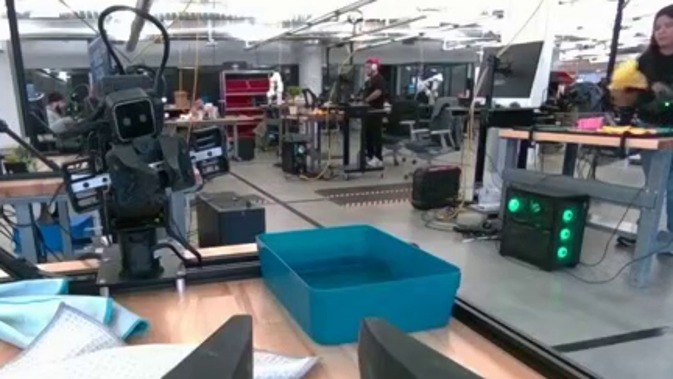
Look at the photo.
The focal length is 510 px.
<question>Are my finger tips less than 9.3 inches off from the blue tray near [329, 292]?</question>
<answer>No</answer>
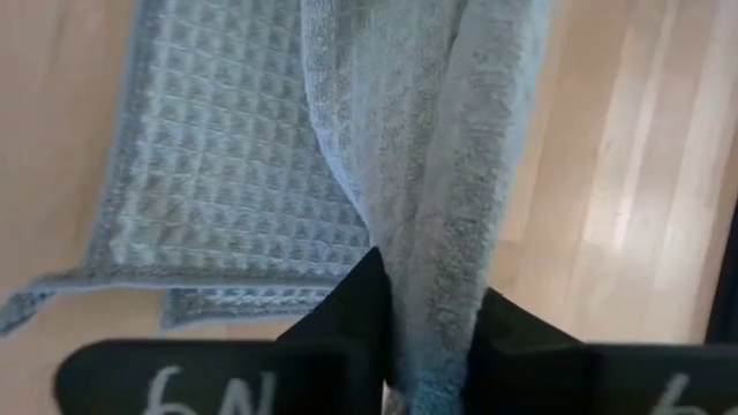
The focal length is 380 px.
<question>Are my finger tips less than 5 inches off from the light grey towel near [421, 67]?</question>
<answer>Yes</answer>
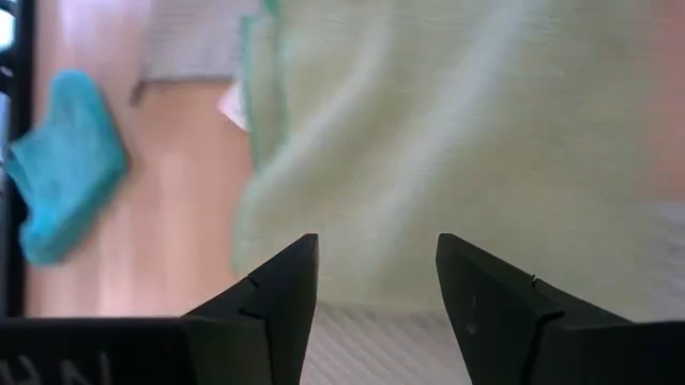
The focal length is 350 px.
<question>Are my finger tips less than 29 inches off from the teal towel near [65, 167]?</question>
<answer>Yes</answer>
